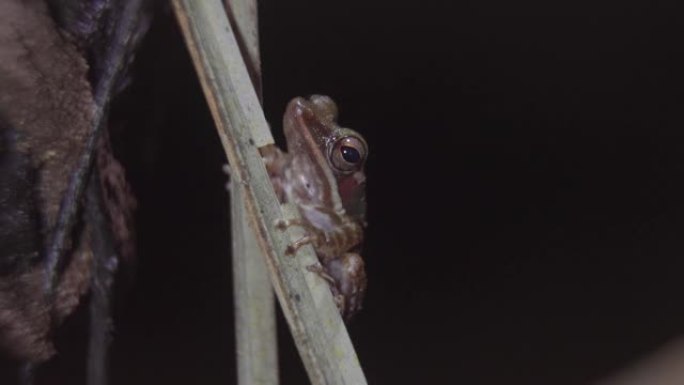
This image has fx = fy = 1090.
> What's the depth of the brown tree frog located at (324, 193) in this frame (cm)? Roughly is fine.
about 18 centimeters
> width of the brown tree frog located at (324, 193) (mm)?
about 14 millimeters
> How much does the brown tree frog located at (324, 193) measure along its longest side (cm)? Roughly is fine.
about 4 centimeters
